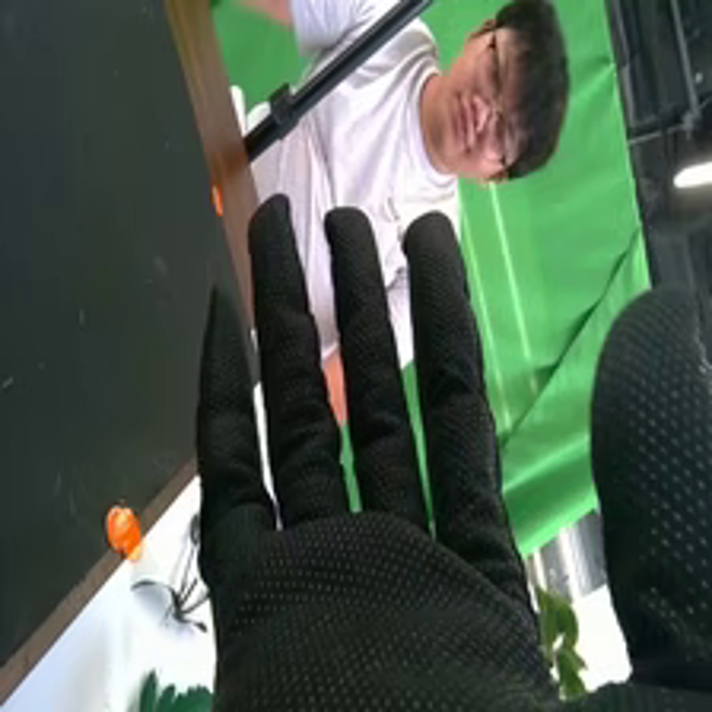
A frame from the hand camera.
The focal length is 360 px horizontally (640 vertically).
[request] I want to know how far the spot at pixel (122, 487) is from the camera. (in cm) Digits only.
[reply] 19.3
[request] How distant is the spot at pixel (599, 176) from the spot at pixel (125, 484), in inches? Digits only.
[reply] 58.6
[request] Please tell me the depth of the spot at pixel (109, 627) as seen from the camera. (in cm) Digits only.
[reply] 16.9
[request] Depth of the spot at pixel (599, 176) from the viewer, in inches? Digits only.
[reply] 49.3
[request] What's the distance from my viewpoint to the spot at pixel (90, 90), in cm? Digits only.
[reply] 23.2
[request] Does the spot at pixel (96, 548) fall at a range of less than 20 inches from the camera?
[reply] yes
